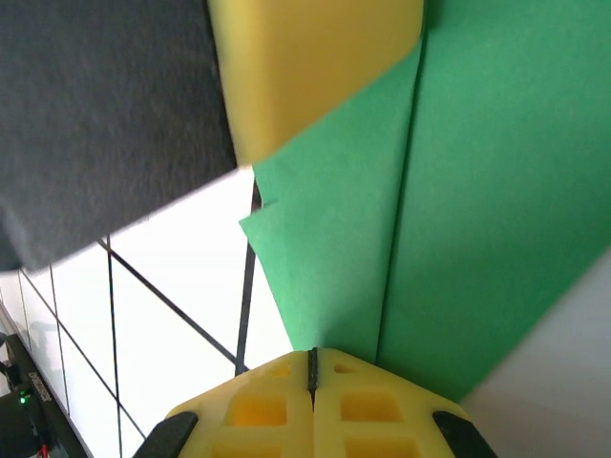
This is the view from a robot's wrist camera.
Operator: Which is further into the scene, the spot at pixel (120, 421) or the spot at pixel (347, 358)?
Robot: the spot at pixel (120, 421)
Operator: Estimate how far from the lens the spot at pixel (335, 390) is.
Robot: 70 mm
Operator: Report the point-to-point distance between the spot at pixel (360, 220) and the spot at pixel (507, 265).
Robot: 30 mm
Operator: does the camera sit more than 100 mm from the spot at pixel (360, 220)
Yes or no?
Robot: no
